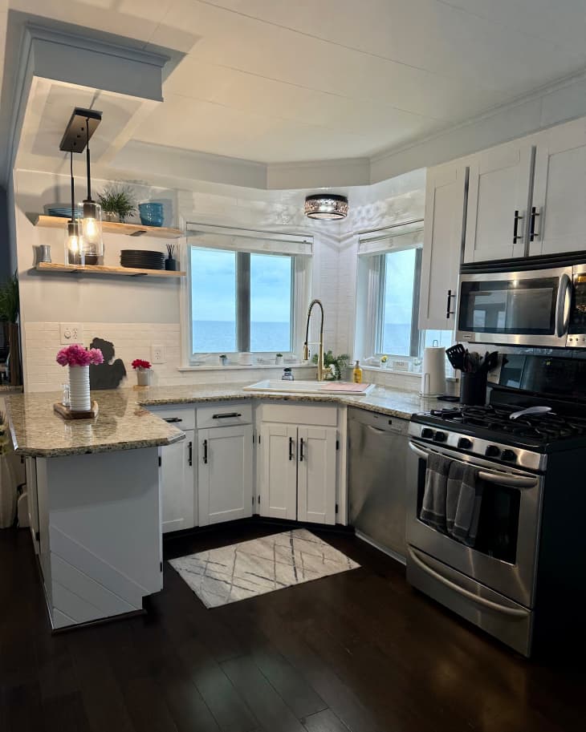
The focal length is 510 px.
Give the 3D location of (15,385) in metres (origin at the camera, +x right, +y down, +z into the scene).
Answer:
(-1.87, 0.13, 3.42)

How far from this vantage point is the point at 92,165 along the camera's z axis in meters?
3.14

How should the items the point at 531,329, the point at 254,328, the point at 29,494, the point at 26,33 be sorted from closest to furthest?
the point at 26,33, the point at 531,329, the point at 29,494, the point at 254,328

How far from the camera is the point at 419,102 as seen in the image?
2.67 m

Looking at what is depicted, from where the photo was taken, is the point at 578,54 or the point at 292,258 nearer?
the point at 578,54

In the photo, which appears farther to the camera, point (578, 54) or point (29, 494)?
point (29, 494)

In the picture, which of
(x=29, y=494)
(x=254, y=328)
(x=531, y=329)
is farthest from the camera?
(x=254, y=328)

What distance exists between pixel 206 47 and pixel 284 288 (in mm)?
2356

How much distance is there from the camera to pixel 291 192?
149 inches

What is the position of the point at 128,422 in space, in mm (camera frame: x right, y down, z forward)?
(-822, 285, 2535)

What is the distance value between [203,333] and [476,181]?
2255 mm

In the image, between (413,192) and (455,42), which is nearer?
(455,42)

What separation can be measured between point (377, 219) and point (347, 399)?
1575 mm

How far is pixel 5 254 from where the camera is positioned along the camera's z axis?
4.40m

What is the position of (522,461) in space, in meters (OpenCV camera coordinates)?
(0.96, 0.40, 2.11)

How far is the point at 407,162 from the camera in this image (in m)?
3.32

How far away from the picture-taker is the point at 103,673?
2025 mm

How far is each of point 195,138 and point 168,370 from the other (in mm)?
1613

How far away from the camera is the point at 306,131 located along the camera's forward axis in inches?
121

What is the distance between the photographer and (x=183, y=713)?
1.83 meters

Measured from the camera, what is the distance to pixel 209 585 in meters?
2.73

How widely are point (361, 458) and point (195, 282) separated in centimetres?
187

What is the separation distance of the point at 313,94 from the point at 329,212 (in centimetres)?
111
